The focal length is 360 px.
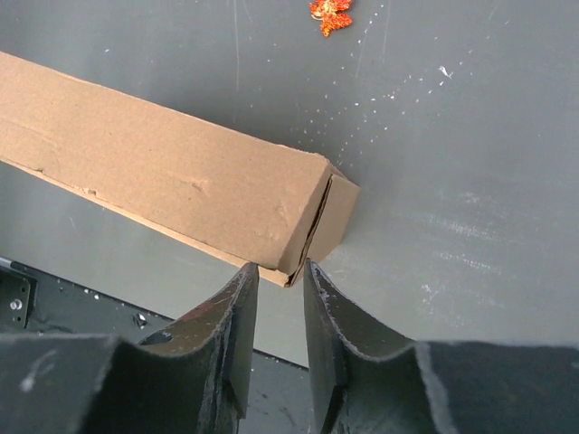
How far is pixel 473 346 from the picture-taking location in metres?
0.033

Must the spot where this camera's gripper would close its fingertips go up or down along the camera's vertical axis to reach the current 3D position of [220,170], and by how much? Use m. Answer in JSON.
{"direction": "up", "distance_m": 0.045}

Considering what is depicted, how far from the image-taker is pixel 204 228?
172 mm

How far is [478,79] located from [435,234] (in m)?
0.142

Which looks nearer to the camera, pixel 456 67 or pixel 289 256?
pixel 289 256

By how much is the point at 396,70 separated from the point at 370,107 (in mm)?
40

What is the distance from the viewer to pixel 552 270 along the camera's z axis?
0.992ft

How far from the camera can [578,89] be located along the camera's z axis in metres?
0.290

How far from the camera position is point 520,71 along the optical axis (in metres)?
0.300

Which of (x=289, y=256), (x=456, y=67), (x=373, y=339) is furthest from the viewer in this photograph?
(x=456, y=67)

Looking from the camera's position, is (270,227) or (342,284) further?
(342,284)

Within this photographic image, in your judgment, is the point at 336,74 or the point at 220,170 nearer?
the point at 220,170

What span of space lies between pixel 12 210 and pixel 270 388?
1.334ft

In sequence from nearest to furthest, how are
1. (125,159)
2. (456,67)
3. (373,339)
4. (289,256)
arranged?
(373,339) < (289,256) < (125,159) < (456,67)

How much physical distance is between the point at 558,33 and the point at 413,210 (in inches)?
7.29

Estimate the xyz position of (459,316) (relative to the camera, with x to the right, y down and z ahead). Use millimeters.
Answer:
(156, 88, 324)

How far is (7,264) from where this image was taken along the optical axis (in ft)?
1.542

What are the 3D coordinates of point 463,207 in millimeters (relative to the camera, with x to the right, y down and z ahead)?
(157, -11, 318)

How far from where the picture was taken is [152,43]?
15.52 inches

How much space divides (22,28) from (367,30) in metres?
0.429

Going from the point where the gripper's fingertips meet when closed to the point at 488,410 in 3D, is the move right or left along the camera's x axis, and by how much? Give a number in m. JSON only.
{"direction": "right", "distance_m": 0.020}

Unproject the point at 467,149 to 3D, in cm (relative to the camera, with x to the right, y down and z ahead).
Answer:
(15.9, -6.3, 31.5)

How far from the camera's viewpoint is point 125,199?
0.612 ft

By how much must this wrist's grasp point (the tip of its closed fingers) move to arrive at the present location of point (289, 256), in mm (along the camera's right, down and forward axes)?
(4, -3, 15)

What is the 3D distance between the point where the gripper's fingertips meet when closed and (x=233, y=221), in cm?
3.7

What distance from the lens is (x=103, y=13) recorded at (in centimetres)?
40.9

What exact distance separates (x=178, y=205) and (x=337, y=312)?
11.5 centimetres
